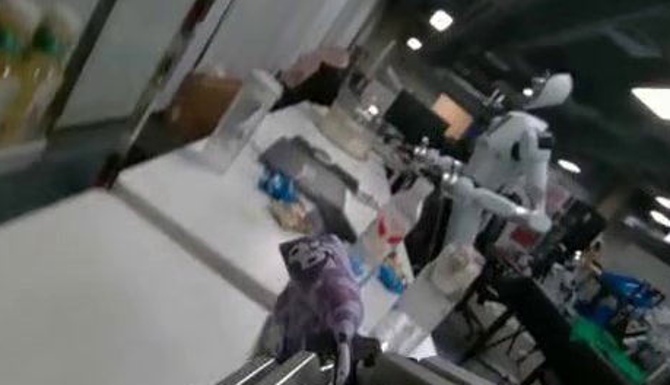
The estimated depth of pixel column 253, row 88 from the camera is 88.0 cm.
From where the picture was taken, pixel column 18, row 323 is about 35.4 cm away.
From the camera's viewpoint, the closer of pixel column 524, row 169 and pixel column 0, row 271 is pixel column 0, row 271.
Of the pair pixel column 456, row 277 and pixel column 29, row 277, the one farther out is pixel column 456, row 277.
In the real scene, pixel column 524, row 169 and pixel column 18, row 323 are separated by 196.7 cm, point to point.
Measured point to point, pixel column 456, row 277 and pixel column 0, row 271 are 53.6 cm apart.
Pixel column 41, row 340 has a depth from the camera of 35.4 cm.
